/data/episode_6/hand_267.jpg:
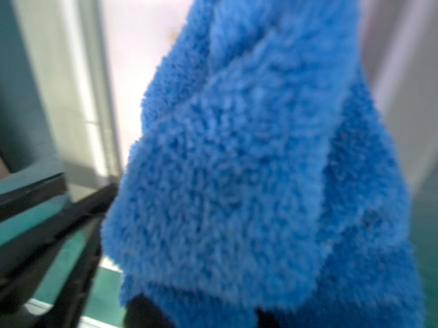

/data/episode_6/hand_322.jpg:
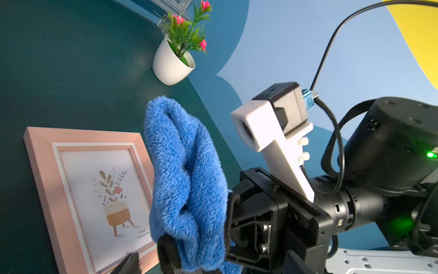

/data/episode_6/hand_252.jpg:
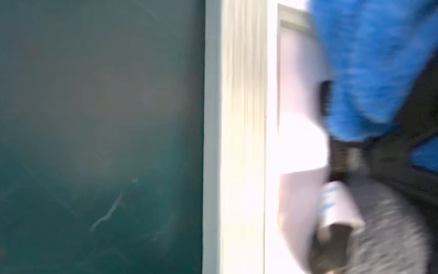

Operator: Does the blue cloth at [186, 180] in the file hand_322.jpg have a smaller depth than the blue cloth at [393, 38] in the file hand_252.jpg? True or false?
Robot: False
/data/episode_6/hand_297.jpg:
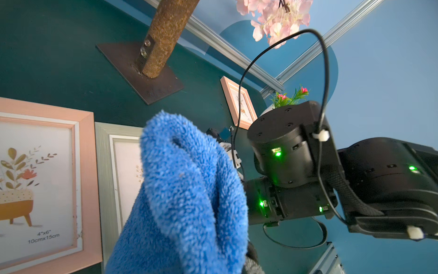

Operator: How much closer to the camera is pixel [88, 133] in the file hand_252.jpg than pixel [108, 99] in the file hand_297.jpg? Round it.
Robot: 0.18 m
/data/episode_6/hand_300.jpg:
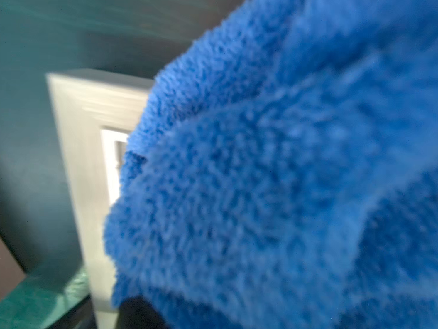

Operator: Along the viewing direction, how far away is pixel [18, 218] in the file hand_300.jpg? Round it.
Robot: Around 0.14 m
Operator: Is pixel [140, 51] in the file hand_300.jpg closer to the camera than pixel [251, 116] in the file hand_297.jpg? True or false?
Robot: True
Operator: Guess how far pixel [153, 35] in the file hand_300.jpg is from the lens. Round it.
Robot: Around 0.08 m
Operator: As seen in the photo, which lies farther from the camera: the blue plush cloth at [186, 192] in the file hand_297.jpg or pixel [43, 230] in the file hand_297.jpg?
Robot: Pixel [43, 230] in the file hand_297.jpg
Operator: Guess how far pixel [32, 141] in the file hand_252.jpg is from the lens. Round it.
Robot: Around 0.09 m
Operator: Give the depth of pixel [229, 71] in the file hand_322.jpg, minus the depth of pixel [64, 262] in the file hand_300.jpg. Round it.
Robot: 0.41 m
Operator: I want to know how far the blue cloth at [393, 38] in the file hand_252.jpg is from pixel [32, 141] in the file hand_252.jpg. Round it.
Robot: Around 0.11 m
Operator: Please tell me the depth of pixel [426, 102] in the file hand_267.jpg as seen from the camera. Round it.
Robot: Around 0.07 m
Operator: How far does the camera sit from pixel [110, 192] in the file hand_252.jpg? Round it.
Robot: Around 0.09 m
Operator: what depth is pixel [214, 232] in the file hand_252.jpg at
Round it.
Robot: Around 0.08 m
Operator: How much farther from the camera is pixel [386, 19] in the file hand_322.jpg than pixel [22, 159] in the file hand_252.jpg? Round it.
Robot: 0.34 m
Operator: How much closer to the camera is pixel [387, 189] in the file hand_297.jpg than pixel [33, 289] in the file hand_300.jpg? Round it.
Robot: 0.04 m
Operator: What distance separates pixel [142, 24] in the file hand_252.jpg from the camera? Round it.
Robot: Around 0.10 m
